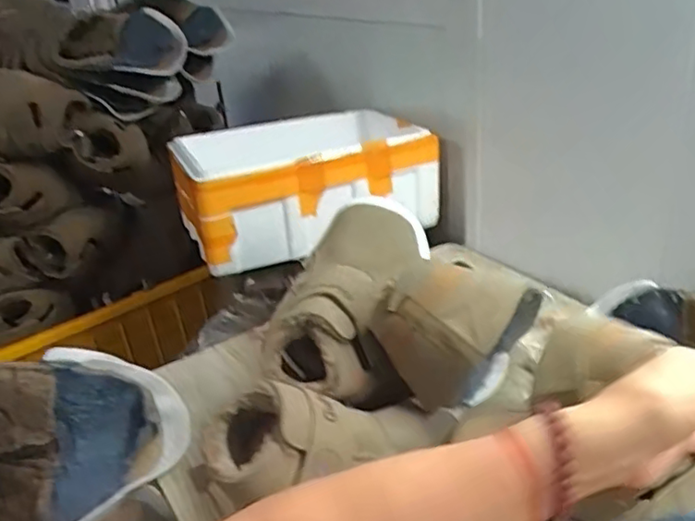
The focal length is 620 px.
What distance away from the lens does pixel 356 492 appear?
343 millimetres

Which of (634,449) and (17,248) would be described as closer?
(634,449)

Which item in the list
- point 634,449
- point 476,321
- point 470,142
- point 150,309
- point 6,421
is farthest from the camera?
point 150,309

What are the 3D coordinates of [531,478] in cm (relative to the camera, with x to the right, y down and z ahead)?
(10.2, 12.0, 34.2)

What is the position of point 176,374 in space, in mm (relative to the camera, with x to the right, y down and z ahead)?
(-232, 156, 844)

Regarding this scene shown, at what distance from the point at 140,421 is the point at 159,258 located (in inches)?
33.22

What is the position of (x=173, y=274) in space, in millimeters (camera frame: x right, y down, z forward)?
(-419, 34, 1489)

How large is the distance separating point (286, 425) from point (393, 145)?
0.617m

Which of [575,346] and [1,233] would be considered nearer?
[575,346]

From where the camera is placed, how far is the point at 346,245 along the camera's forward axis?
0.752 metres

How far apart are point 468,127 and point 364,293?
480 mm

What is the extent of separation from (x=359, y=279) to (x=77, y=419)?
0.349 meters

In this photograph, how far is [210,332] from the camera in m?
1.055

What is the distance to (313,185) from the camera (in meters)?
0.987

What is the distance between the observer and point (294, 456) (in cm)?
49.0

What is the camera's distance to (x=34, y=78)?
1166 mm

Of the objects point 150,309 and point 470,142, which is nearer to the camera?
point 470,142

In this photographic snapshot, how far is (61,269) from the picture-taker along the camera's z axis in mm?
1307

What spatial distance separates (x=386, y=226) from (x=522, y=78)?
15.80 inches

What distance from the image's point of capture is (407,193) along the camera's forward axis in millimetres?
1055

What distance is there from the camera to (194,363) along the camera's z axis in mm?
854

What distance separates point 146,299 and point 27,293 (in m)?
0.253

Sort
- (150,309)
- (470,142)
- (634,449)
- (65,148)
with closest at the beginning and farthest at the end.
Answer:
(634,449)
(470,142)
(65,148)
(150,309)
